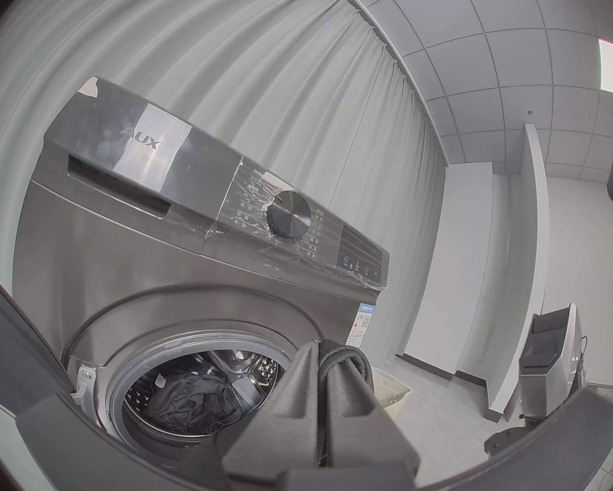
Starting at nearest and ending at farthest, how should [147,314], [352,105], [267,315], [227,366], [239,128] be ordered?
[147,314] < [267,315] < [227,366] < [239,128] < [352,105]

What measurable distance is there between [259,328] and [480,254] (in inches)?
103.19

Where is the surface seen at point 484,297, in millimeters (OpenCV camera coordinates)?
(2085, 630, 1664)

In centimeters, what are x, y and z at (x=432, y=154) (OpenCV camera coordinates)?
(155.1, -113.5, 194.2)

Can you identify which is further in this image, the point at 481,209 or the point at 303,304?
the point at 481,209

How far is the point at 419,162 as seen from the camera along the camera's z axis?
1.688 meters

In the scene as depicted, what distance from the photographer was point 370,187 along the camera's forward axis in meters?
1.212

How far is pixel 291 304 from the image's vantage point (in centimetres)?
27.9

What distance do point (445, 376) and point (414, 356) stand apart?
17.91 inches

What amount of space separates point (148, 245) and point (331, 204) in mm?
938

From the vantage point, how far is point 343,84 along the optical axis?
0.986 m

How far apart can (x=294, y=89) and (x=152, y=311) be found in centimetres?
107.0

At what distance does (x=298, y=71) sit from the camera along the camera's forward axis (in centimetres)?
79.4

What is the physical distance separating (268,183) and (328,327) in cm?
26.3

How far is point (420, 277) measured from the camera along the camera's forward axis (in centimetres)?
196.1

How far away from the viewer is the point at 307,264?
0.277 meters

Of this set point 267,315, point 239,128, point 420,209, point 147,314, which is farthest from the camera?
point 420,209

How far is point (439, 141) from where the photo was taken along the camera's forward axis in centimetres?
205.6

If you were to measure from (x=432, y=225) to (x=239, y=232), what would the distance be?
2.460 m

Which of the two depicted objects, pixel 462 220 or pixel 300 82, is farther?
pixel 462 220

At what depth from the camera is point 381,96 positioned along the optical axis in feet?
4.040

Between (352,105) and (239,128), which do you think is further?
(352,105)

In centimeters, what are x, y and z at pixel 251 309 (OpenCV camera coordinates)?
(-7.6, 8.7, 24.9)
